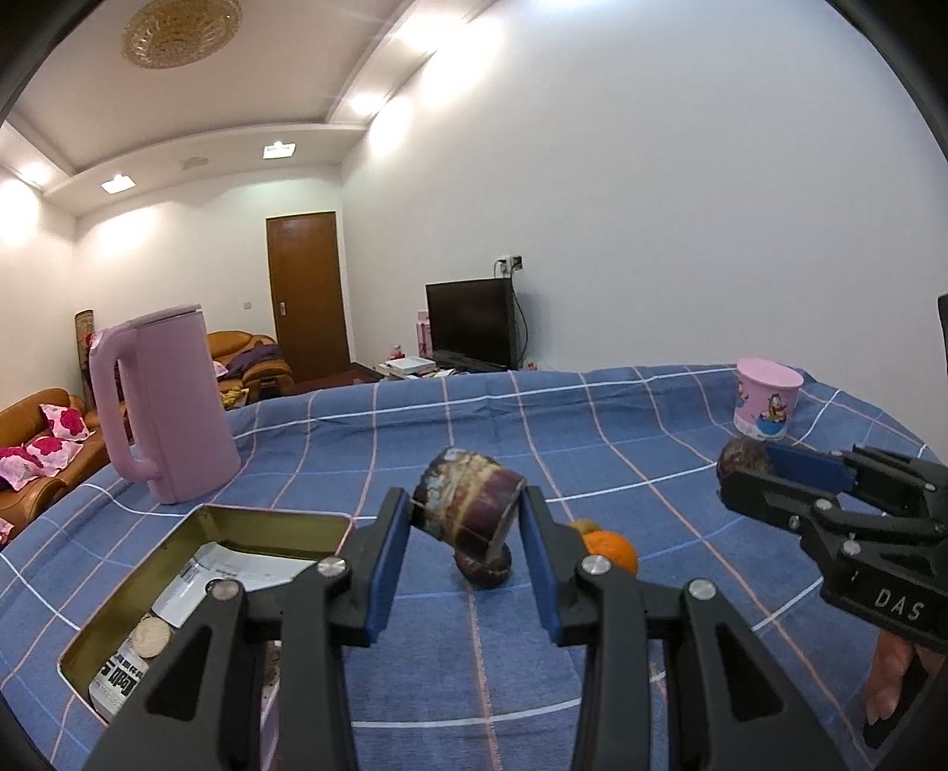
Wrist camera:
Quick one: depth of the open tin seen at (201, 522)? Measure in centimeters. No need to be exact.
It's about 23 cm away.
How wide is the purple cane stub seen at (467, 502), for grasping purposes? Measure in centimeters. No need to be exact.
That'd be about 3 cm.
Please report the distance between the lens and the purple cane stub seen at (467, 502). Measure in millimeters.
The depth is 109 mm.
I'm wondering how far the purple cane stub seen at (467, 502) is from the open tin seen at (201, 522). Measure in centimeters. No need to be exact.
25 cm or so.
